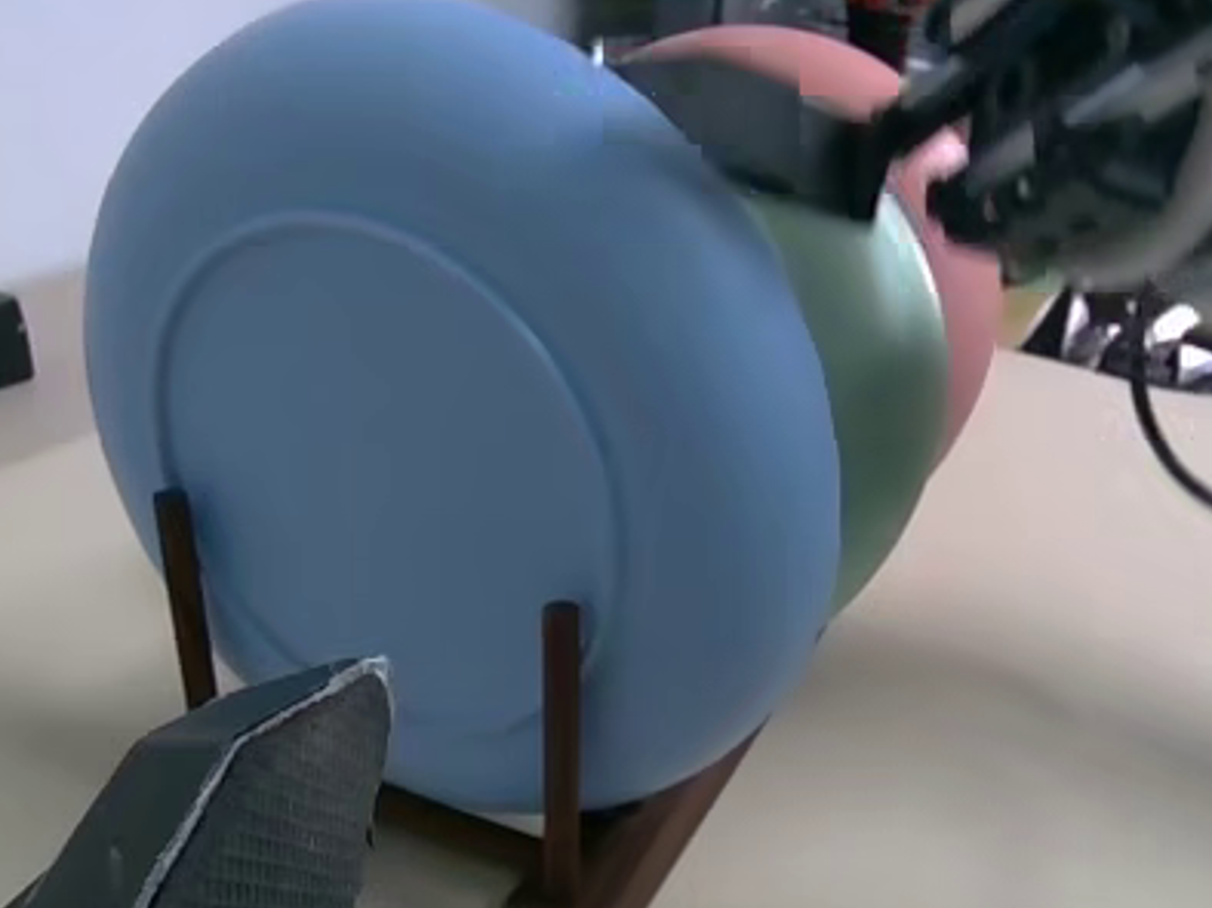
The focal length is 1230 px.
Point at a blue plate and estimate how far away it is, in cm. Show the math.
Position in the image: (459, 349)
Endpoints: (219, 50), (710, 758)
Size in pixels = √((710 - 219)² + (758 - 50)²) = 862 px
Physical size ≈ 16.8 cm
Depth = focal length · physical size / size in pixels = 1230 · 16.8 / 862 = 24.0 cm
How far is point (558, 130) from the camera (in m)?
0.202
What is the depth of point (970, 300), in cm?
35.3
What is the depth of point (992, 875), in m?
0.315
